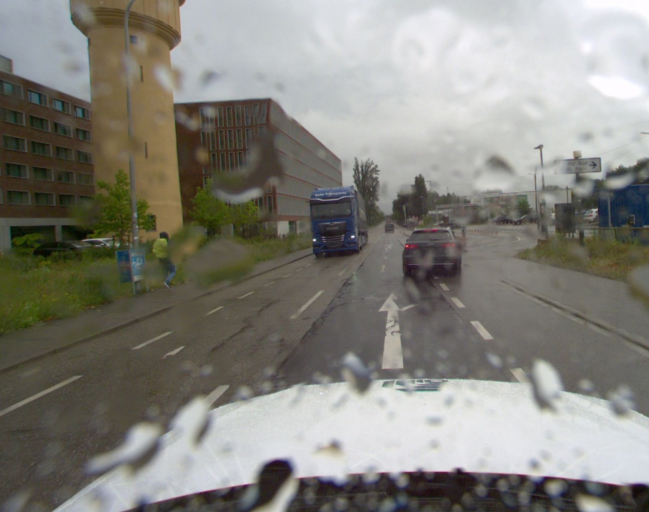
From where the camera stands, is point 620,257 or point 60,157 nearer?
point 620,257

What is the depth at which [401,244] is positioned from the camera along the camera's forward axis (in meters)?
11.3

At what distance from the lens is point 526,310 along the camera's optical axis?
6293 mm

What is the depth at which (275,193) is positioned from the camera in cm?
6349

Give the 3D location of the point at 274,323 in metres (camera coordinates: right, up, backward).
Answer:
(-0.74, -1.09, -7.16)

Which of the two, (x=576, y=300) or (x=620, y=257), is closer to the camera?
(x=576, y=300)

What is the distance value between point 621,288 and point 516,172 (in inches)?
284

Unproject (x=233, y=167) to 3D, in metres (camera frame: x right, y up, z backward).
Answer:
(-12.89, 13.18, -64.32)

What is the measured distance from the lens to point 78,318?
977 centimetres

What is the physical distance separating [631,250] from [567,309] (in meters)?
6.28

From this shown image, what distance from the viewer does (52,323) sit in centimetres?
975

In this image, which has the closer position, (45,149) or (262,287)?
(262,287)

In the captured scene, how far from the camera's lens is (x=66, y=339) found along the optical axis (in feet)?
25.8

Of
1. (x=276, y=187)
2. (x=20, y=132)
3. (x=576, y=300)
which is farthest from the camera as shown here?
(x=276, y=187)

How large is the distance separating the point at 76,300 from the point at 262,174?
54696mm

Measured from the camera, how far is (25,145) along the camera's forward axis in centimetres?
5466

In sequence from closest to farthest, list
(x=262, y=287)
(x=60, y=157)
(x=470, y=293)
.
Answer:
(x=470, y=293) < (x=262, y=287) < (x=60, y=157)

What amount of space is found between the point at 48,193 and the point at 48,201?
3.34ft

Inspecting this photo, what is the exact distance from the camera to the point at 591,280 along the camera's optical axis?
8.11 m

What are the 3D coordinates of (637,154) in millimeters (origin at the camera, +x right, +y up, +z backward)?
(10222, 3237, -11297)

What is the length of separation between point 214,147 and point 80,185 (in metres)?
17.4

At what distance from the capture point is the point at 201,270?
17.4 m

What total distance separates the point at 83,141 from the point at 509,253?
207 feet
